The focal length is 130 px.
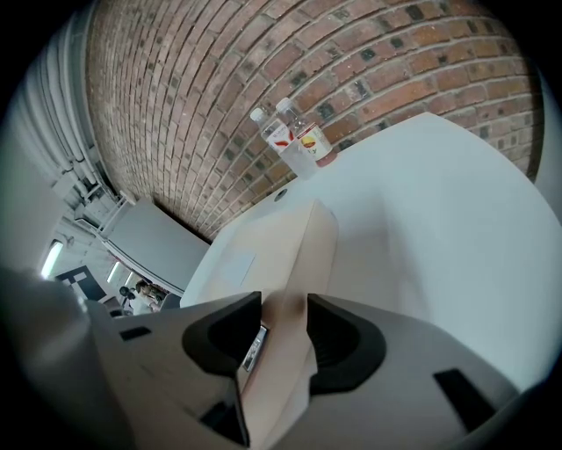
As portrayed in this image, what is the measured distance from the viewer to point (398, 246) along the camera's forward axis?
0.12m

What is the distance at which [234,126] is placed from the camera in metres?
0.37

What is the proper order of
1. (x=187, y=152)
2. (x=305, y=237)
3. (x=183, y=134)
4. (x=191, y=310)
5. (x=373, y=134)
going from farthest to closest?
1. (x=187, y=152)
2. (x=183, y=134)
3. (x=373, y=134)
4. (x=305, y=237)
5. (x=191, y=310)

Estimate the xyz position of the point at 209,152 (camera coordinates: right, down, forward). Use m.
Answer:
(-0.312, -0.320, 0.473)

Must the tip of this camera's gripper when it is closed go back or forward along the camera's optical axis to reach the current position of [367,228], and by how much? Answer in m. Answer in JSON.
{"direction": "forward", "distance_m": 0.052}

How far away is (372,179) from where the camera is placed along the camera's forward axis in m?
0.19

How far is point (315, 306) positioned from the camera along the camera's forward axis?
0.08 meters

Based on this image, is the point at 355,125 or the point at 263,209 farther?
the point at 263,209

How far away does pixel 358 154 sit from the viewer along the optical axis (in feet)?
0.86

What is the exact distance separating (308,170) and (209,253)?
0.78 meters

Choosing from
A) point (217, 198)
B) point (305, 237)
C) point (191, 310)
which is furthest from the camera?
point (217, 198)

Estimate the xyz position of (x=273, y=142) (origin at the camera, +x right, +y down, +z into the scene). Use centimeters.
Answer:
(-2.5, -21.4, 29.8)

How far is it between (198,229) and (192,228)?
10.7cm

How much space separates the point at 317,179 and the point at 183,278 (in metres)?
1.26

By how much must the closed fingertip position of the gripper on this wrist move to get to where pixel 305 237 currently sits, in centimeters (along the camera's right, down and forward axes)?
(2.7, -4.4, 1.4)

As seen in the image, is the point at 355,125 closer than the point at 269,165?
Yes

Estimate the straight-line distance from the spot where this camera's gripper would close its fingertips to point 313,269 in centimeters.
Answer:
4.2

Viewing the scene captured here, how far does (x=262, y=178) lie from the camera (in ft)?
1.70

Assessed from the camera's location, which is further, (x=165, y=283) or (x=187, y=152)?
(x=165, y=283)

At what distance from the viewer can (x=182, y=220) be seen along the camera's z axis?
3.735 feet

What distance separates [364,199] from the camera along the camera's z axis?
185 millimetres

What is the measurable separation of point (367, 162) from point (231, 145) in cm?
45.2

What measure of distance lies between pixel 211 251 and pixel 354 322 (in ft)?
2.90

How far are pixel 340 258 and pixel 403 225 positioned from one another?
0.287 ft

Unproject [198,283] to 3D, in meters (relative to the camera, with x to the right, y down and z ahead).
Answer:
(-0.438, 0.286, 0.591)

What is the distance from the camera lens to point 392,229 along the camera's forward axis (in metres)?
0.13

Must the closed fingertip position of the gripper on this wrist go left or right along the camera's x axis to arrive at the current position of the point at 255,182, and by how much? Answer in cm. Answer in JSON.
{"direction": "left", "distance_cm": 11.5}
